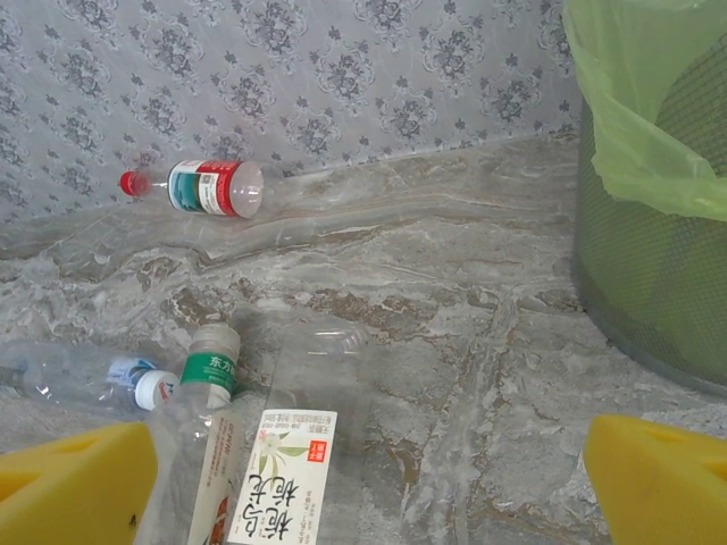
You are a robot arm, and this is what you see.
(1) In top-left-origin pixel coordinates, is the y of the white-labelled bottle @ column 284, row 477 minus the y of the red-capped bottle @ column 210, row 187 positive or negative?
Solution: positive
(2) If both were the same real size, which would look smaller in the photo: the white-labelled bottle @ column 284, row 477 or the red-capped bottle @ column 210, row 187?
Solution: the red-capped bottle
(3) Counting everything to the gripper's left as seen by the camera, is the red-capped bottle @ column 210, row 187 one of the things counted?
Solution: yes
(4) After exchanging the positions of the red-capped bottle @ column 210, row 187 and the white-labelled bottle @ column 284, row 477, would the camera see the white-labelled bottle @ column 284, row 477 as the more distant of the two?
Solution: yes
(5) Suppose a half-photo thumbnail must include the red-capped bottle @ column 210, row 187. Which half, left or right, should it show?
Solution: left
